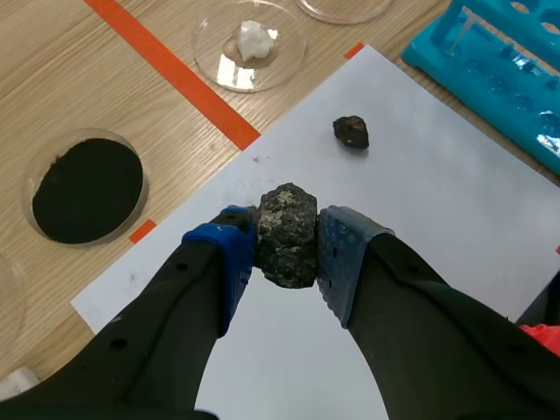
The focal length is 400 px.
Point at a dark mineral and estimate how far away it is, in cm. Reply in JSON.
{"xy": [287, 262], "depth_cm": 14.2}
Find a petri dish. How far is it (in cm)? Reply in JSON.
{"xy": [220, 62], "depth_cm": 32.0}
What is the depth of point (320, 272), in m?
0.143
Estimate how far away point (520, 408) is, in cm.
6.4
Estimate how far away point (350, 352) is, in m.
0.252
